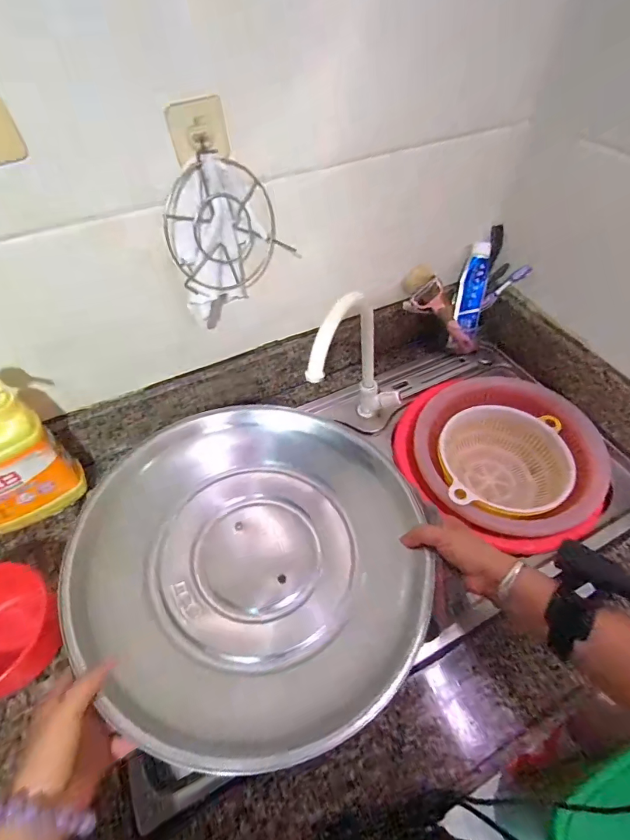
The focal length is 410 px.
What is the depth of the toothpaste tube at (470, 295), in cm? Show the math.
Opposite edges: (481, 242), (464, 331)
True size ~ 17.0 cm
Size in the image = sqrt((481 - 464)**2 + (331 - 242)**2) = 91 px
Depth = focal length * true size / size in the image = 410 * 17.0 / 91 = 76.6 cm
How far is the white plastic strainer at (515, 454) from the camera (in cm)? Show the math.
Opposite edges: (438, 461), (574, 461)
True size ~ 22.7 cm
Size in the image = 574 - 438 = 136 px
Depth = focal length * true size / size in the image = 410 * 22.7 / 136 = 68.4 cm
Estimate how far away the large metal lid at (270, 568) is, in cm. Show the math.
Opposite edges: (59, 590), (435, 590)
True size ~ 45.6 cm
Size in the image = 435 - 59 = 376 px
Depth = focal length * true size / size in the image = 410 * 45.6 / 376 = 49.7 cm
